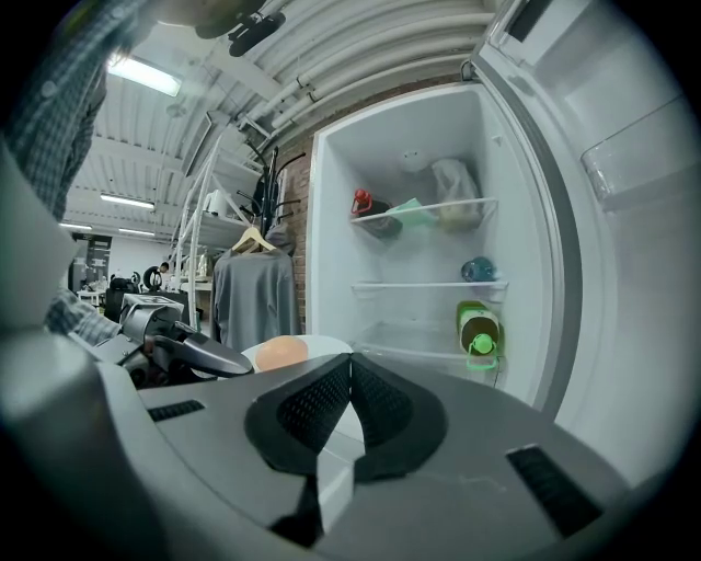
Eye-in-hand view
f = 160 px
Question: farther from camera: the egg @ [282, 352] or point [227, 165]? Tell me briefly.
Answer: The more distant is point [227, 165].

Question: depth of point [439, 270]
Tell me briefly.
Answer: Maybe 62.0 centimeters.

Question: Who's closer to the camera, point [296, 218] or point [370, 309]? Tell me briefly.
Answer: Point [370, 309] is closest.

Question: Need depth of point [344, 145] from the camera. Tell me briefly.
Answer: I'd say 41.6 centimeters.

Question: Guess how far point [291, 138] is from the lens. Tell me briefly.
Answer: Its depth is about 139.6 centimeters.

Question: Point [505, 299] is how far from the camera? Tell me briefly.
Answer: Close to 31.3 centimeters.

